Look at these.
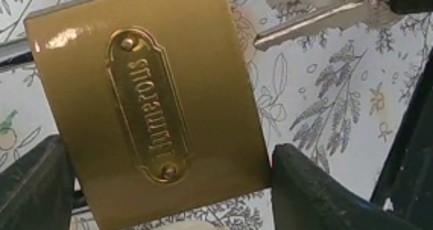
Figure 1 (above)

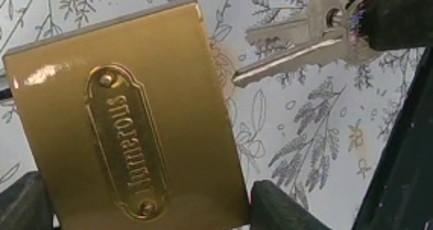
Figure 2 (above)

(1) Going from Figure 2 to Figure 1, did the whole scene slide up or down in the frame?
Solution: up
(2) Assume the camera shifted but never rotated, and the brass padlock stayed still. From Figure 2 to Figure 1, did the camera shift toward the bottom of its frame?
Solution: yes
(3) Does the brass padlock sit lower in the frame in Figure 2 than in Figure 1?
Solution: yes
